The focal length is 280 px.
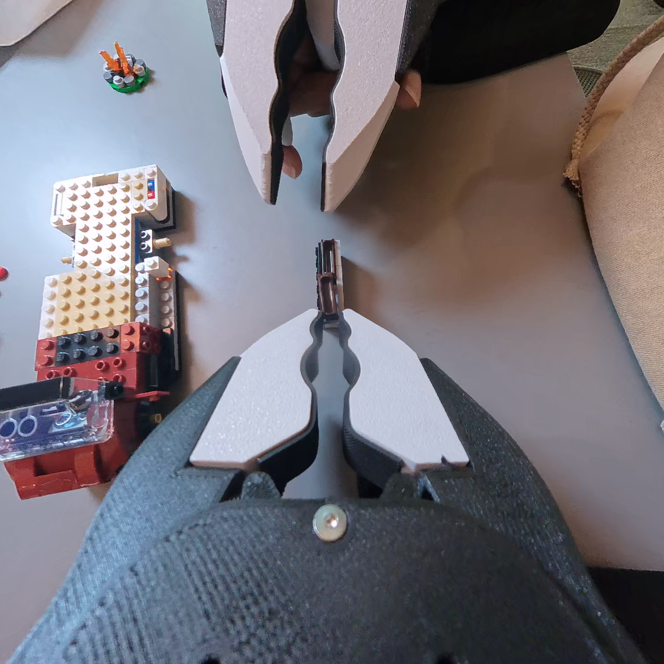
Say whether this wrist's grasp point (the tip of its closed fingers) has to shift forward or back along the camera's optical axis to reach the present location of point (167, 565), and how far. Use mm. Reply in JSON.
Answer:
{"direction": "back", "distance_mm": 100}

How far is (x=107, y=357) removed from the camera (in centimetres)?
13.8

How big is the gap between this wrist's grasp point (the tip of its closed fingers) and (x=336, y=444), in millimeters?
68

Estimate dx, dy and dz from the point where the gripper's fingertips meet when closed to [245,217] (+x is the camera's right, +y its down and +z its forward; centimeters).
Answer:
(-5.8, -6.8, 4.2)

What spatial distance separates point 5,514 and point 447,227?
0.292 meters

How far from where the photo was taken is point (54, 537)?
139mm

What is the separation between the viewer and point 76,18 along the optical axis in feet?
0.806

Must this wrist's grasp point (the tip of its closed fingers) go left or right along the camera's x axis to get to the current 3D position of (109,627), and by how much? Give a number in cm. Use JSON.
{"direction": "left", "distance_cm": 3.0}

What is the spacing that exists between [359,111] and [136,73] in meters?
0.222

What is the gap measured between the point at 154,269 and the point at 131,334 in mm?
40

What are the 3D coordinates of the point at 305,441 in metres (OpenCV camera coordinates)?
(-0.007, 0.028, 0.070)

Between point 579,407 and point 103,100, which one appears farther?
point 103,100

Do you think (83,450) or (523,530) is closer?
(523,530)

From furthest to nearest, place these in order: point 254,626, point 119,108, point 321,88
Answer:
point 119,108, point 321,88, point 254,626

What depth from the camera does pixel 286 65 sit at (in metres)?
0.122

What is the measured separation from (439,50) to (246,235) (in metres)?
0.190

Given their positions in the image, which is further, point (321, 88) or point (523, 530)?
point (321, 88)

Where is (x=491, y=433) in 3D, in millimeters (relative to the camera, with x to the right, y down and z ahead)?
(40, 26, 71)

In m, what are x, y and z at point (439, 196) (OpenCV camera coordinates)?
(0.071, -0.089, 0.184)

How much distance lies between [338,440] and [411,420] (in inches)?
3.24

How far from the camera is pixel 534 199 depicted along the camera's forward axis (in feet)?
0.594

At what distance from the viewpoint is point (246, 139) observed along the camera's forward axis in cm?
12.1

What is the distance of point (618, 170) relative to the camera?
148 mm

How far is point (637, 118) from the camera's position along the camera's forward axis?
0.454ft

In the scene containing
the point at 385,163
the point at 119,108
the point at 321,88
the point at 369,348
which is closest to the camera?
the point at 369,348

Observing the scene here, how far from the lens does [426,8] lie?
0.105 m

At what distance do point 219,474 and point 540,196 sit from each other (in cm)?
23.3
